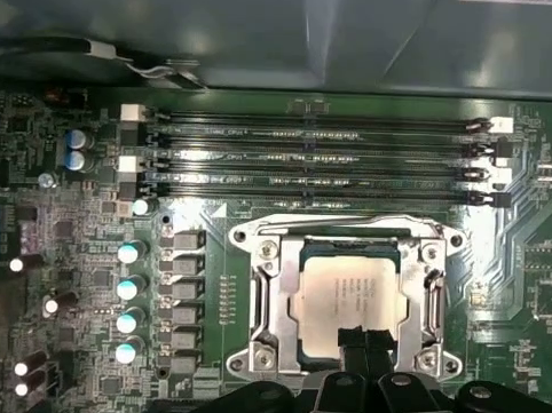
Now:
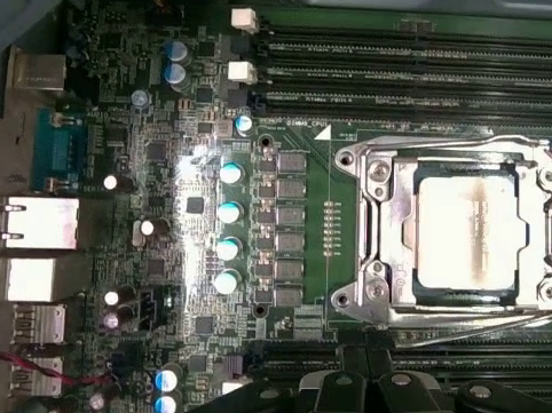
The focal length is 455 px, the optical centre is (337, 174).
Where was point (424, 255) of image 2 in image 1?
[309, 327]
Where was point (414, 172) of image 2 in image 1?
[300, 251]
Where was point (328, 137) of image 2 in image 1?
[223, 215]
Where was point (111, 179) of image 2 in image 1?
[17, 262]
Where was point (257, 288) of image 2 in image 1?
[159, 353]
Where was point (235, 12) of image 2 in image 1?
[124, 107]
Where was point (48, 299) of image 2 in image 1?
out of view
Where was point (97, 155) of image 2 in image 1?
[10, 232]
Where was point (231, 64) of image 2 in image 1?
[121, 158]
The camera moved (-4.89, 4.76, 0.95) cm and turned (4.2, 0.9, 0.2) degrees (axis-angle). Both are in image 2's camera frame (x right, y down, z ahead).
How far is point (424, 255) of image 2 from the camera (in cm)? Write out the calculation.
Match in image 1: (309, 327)
Lens distortion: small
Without the rotation = (309, 327) rotated by (-4.2, -0.9, -0.2) degrees = (302, 365)
Shift in x = 302 - 424 = -122 px
Pixels from centre = 302 - 337 = -35 px
Depth = (focal length · move right - pixels from centre · move ahead) / shift = (455 · (-4.89) - (-35) · 0.95) / (-122) = (-2224.95 - (-33.25)) / (-122) = -2191.7 / (-122) = 18.0 cm
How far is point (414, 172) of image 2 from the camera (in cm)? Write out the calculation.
Match in image 1: (300, 251)
Lens distortion: small
Without the rotation = (300, 251) rotated by (-4.2, -0.9, -0.2) degrees = (293, 286)
Shift in x = 293 - 414 = -121 px
Pixels from centre = 293 - 337 = -44 px
Depth = (focal length · move right - pixels from centre · move ahead) / shift = (455 · (-4.89) - (-44) · 0.95) / (-121) = (-2224.95 - (-41.8)) / (-121) = -2183.15 / (-121) = 18.0 cm
